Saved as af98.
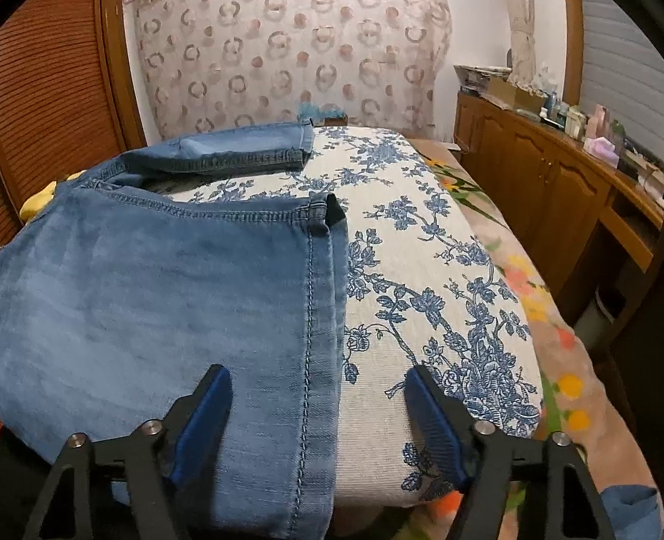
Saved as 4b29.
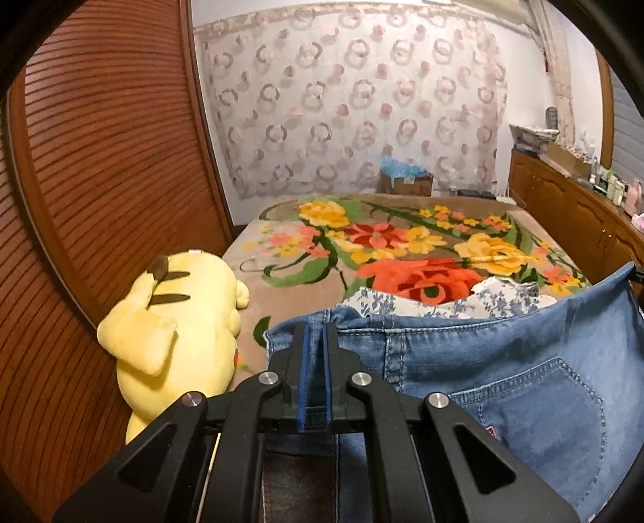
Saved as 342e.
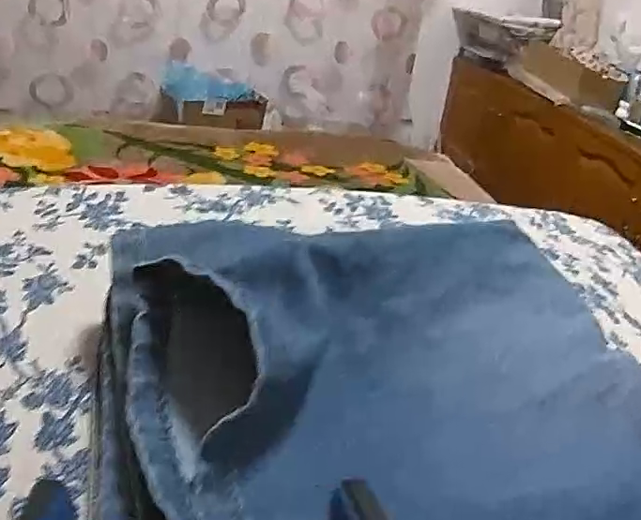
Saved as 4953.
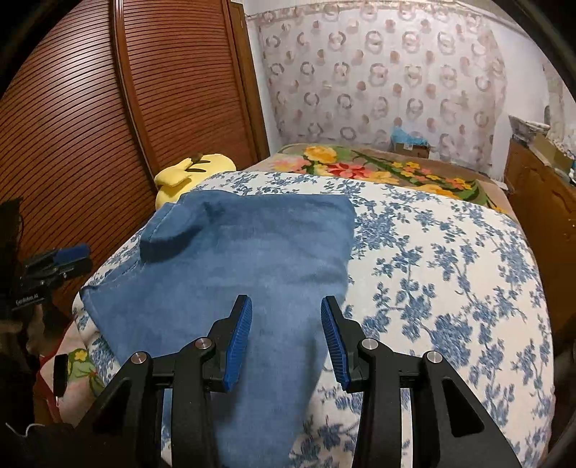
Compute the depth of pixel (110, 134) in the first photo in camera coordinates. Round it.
around 3 feet
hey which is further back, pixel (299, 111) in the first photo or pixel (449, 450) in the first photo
pixel (299, 111) in the first photo
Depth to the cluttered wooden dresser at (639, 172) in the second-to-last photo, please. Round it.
around 5 feet
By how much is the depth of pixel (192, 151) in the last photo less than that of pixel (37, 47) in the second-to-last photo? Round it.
3 feet
